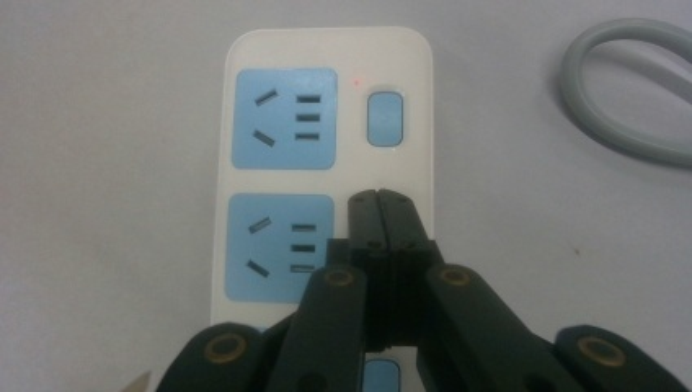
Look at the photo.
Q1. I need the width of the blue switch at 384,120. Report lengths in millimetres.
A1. About 11 millimetres.

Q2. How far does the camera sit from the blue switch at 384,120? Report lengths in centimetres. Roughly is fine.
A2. Close to 11 centimetres.

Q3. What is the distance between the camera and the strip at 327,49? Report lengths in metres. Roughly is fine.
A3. I'd say 0.12 metres.

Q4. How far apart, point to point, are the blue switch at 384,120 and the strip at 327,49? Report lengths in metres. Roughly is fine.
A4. Just about 0.03 metres.

